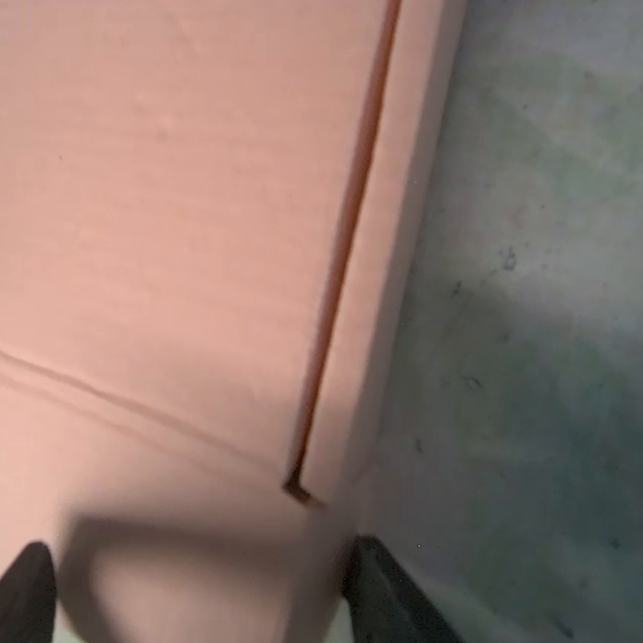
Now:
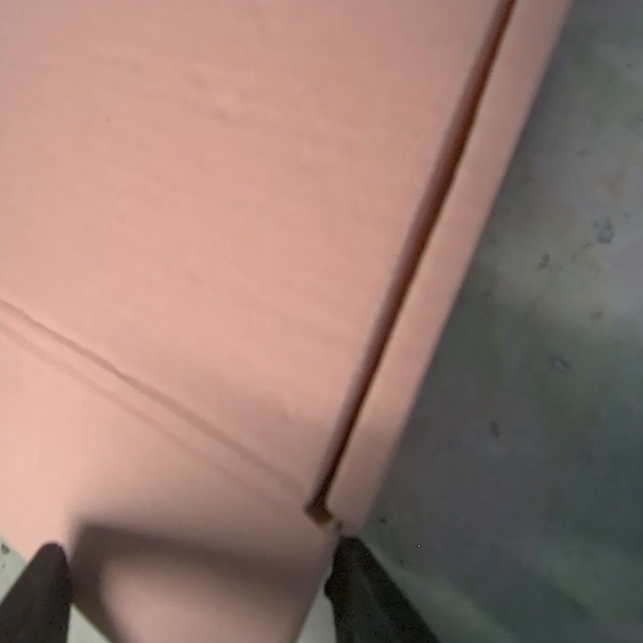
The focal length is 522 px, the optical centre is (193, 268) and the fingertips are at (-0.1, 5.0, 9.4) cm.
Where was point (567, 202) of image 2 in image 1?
[475, 232]
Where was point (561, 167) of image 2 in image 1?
[470, 200]
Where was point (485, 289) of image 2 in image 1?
[406, 314]
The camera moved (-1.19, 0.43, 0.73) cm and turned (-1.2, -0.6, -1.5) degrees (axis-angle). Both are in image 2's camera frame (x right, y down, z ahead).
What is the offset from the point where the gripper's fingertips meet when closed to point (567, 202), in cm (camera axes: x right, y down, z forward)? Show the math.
Same point in image 1: (475, 232)
Lens distortion: small
Without the rotation = (475, 232) rotated by (1.2, 0.6, 1.5) degrees = (484, 228)
Parallax in x = 484 - 567 = -83 px
Pixels from centre = 484 - 193 = 291 px
Depth = (focal length · move right - pixels from centre · move ahead) / parallax = (522 · (-1.19) - 291 · 0.73) / (-83) = (-621.18 - 212.43) / (-83) = -833.61 / (-83) = 10.0 cm
Right of the camera = (x - centre x) · depth / focal length = (567 - 193) · 10.0 / 522 = 7.2 cm
Down from the camera = (y - centre y) · depth / focal length = (202 - 268) · 10.0 / 522 = -1.3 cm
Offset = (right, down, depth) - fingertips = (7.2, -1.3, 10.0) - (-0.1, 5.0, 9.4) = (7.3, -6.3, 0.6) cm
Between the fingers? no
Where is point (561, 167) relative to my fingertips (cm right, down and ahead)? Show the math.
Same point in image 1: (470, 200)
Lens distortion: small
Without the rotation = (470, 200) rotated by (1.2, 0.6, 1.5) degrees = (480, 196)
Parallax in x = 480 - 561 = -81 px
Pixels from centre = 480 - 193 = 287 px
Depth = (focal length · move right - pixels from centre · move ahead) / parallax = (522 · (-1.19) - 287 · 0.73) / (-81) = (-621.18 - 209.51) / (-81) = -830.69 / (-81) = 10.3 cm
Right of the camera = (x - centre x) · depth / focal length = (561 - 193) · 10.3 / 522 = 7.3 cm
Down from the camera = (y - centre y) · depth / focal length = (167 - 268) · 10.3 / 522 = -2.0 cm
Offset = (right, down, depth) - fingertips = (7.3, -2.0, 10.3) - (-0.1, 5.0, 9.4) = (7.4, -7.0, 0.9) cm
Between the fingers? no
